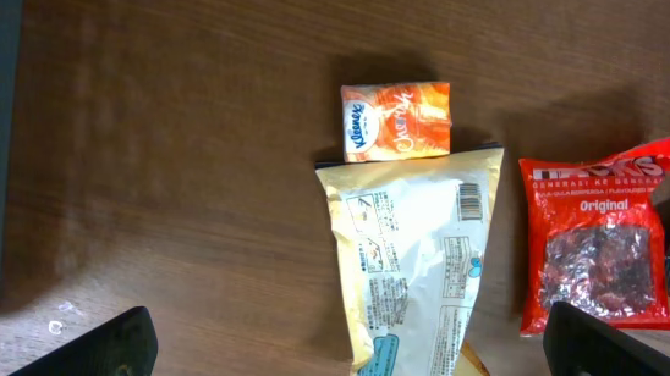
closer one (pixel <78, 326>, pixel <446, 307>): pixel <446, 307>
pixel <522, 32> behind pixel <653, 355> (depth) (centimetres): 21.5
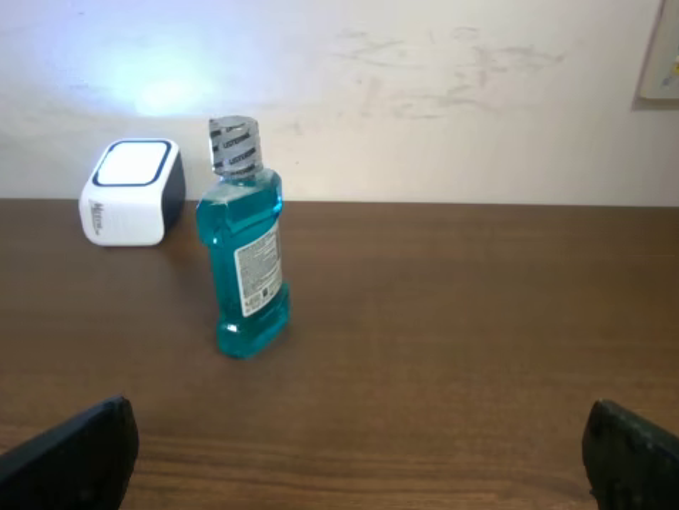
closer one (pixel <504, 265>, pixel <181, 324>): pixel <181, 324>
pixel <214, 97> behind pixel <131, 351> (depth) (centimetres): 20.4
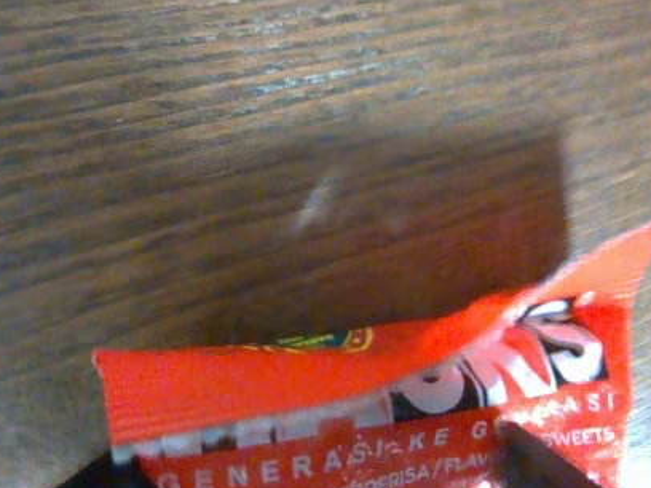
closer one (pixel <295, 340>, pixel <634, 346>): pixel <295, 340>
